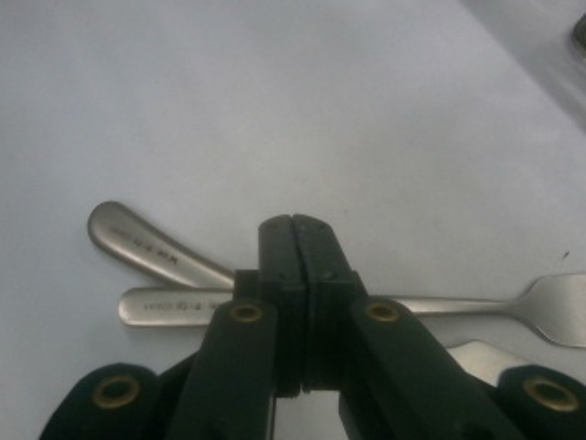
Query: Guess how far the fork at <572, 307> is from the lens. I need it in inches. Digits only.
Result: 5.4
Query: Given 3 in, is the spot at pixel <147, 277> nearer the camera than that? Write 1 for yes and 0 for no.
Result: 0
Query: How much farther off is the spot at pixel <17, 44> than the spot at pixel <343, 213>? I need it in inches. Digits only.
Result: 0.9
